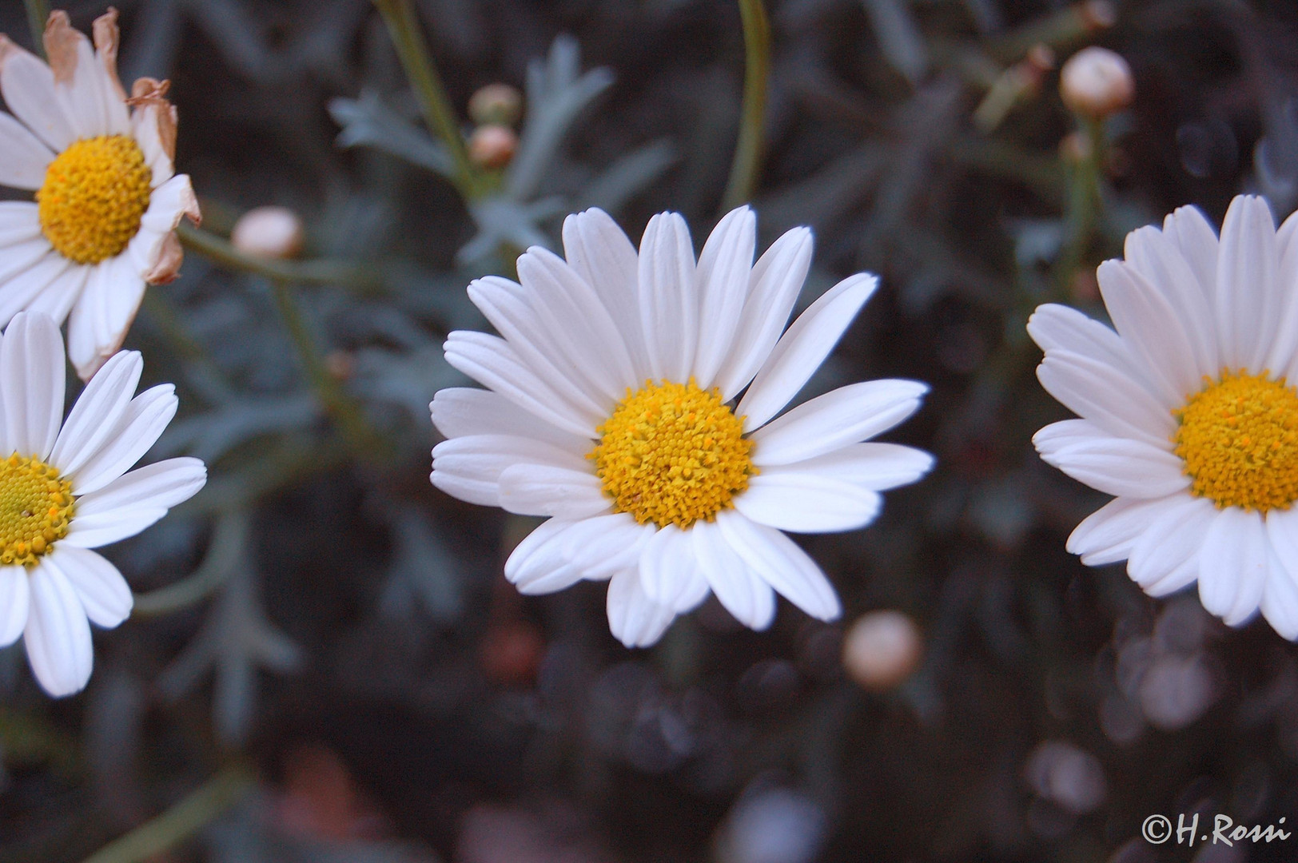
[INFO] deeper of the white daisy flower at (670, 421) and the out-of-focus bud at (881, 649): out-of-focus bud
